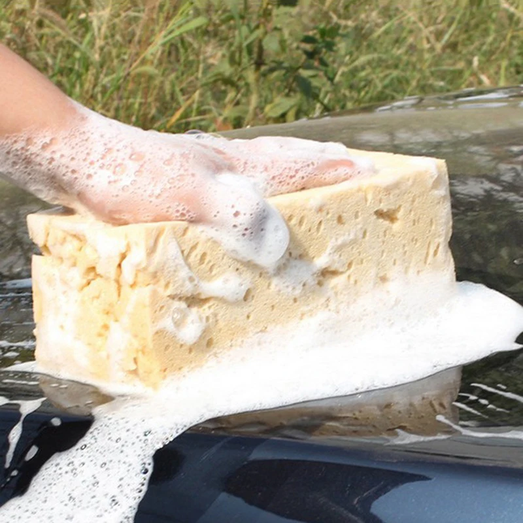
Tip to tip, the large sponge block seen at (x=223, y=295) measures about 0.22 metres.
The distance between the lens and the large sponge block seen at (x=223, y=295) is 0.77 metres.
